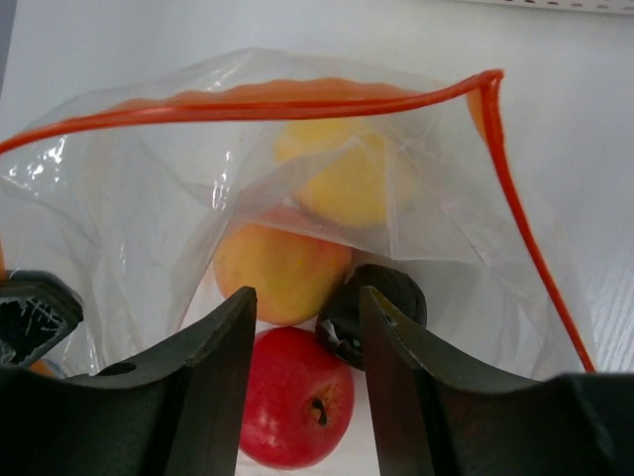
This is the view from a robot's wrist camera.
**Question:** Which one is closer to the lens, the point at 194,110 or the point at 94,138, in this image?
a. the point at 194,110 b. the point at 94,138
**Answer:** a

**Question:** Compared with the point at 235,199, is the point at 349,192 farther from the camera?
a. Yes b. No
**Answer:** b

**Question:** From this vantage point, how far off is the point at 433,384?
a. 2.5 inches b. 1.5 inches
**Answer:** a

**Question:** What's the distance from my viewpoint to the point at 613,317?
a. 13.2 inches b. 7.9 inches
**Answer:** b

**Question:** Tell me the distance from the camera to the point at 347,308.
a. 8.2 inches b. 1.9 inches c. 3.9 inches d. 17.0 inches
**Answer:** a

